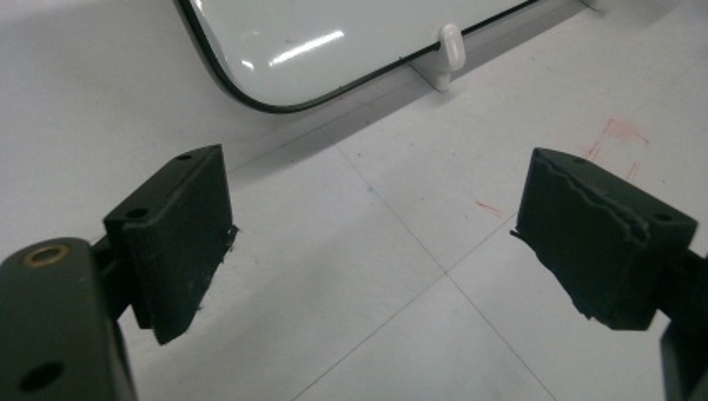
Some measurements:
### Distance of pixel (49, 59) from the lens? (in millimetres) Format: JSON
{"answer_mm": 184}

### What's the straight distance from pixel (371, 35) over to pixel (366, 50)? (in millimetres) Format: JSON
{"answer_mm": 7}

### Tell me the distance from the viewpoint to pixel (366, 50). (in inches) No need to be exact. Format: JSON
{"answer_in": 6}

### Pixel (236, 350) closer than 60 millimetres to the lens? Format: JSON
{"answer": false}

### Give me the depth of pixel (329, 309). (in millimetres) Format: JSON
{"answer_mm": 140}

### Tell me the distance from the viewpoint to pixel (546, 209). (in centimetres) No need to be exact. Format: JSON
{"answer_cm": 9}

